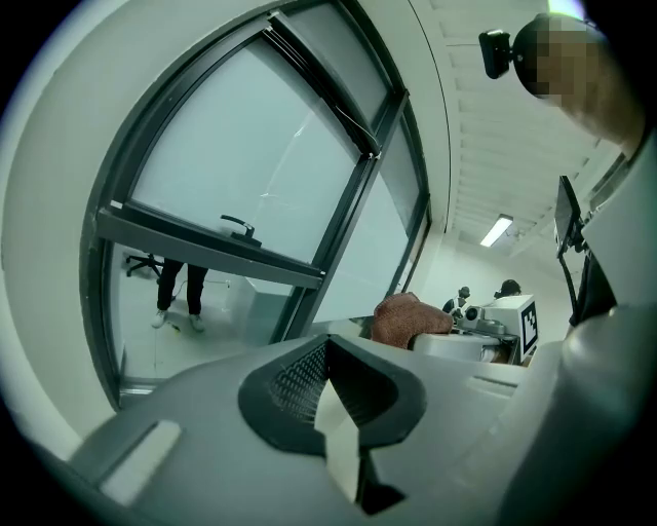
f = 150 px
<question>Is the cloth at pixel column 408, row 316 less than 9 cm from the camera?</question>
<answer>No</answer>
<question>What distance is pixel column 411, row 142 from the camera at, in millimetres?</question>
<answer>Maybe 1366 mm.</answer>
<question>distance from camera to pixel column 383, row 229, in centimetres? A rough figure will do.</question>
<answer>Somewhere near 144 cm.</answer>
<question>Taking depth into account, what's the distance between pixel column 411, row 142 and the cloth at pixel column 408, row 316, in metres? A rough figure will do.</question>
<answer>I get 2.05 m.</answer>
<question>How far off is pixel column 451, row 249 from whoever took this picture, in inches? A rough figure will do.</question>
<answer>The depth is 120 in.</answer>
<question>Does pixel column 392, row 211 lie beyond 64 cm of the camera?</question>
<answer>Yes</answer>
